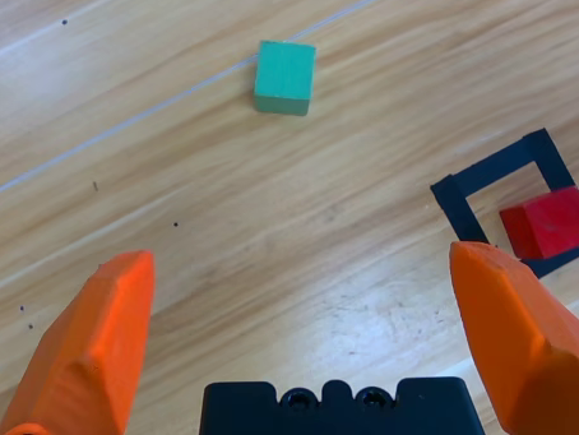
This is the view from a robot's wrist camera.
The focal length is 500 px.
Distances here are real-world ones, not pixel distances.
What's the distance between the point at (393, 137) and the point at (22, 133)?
0.292m
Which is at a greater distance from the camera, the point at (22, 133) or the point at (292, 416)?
the point at (22, 133)
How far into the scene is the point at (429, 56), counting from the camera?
0.403m
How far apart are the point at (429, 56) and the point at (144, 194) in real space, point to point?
0.248m
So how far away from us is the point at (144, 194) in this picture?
0.389m
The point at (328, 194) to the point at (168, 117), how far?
0.139m
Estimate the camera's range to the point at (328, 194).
0.392m
